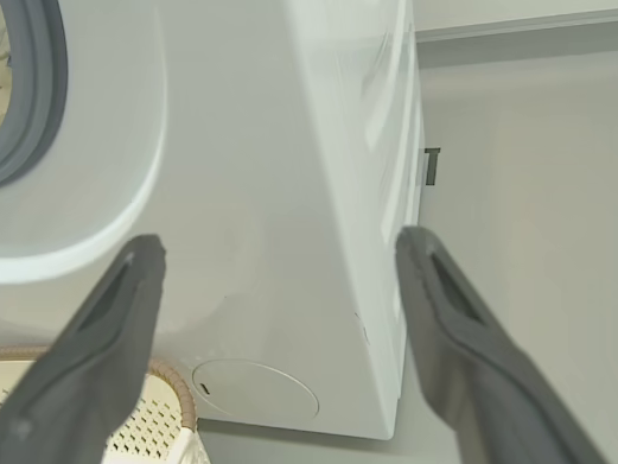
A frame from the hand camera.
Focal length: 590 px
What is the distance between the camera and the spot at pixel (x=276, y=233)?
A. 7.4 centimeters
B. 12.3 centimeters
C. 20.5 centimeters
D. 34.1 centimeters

D

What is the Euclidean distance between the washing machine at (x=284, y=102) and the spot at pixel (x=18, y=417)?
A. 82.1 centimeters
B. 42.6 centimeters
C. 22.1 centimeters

C

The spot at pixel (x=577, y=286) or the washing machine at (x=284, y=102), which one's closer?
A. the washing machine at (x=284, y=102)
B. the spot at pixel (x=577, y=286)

A

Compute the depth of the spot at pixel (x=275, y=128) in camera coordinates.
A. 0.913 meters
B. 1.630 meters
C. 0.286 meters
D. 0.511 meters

C

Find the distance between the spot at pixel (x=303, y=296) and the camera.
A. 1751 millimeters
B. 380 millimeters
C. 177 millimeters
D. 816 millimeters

B

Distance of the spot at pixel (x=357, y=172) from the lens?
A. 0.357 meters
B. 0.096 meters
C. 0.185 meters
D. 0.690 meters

A

